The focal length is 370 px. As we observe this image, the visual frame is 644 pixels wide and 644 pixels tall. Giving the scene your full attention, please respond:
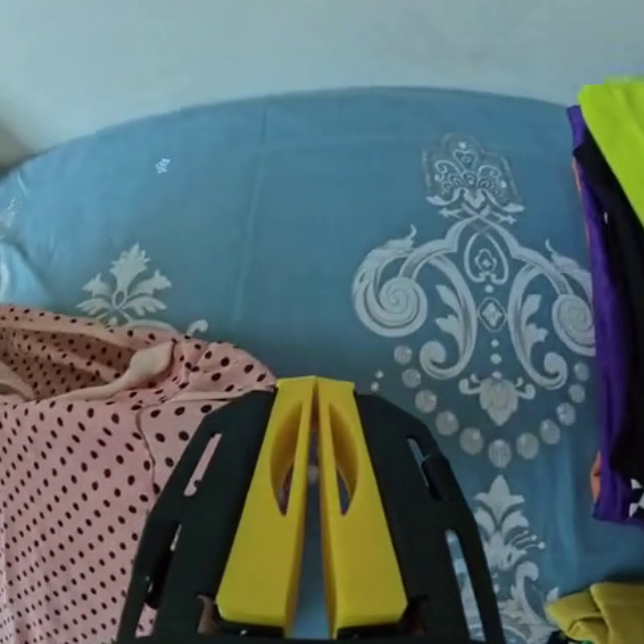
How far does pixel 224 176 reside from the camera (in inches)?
19.95

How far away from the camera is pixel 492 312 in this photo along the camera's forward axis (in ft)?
1.19

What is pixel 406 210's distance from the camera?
0.43 meters

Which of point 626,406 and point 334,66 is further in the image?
point 334,66

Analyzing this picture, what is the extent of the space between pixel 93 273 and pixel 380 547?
21.95 inches

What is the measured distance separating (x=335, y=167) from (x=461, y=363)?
0.986ft

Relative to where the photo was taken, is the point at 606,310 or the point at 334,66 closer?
the point at 606,310

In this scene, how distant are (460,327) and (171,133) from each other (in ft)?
1.86

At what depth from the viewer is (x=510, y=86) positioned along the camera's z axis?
0.51 meters

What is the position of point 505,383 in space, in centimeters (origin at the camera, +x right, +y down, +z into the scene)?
(17.6, 5.3, 32.8)

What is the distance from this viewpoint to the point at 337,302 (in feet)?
1.29

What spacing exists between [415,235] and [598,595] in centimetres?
40.5

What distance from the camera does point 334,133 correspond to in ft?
1.67

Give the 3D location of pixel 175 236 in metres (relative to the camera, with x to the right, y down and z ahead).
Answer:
(-0.194, -0.120, 0.477)

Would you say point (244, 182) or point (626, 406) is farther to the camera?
point (244, 182)

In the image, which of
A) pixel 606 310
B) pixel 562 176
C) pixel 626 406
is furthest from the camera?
pixel 562 176

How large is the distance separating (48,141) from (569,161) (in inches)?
40.67

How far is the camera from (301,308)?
0.40 meters

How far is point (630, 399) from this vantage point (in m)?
0.23

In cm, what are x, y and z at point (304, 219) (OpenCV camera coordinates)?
(-2.1, -12.5, 44.9)

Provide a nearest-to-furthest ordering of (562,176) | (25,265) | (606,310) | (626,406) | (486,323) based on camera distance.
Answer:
(626,406) < (606,310) < (486,323) < (562,176) < (25,265)

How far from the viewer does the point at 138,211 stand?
0.52 meters

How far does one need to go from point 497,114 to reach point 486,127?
4.6 cm
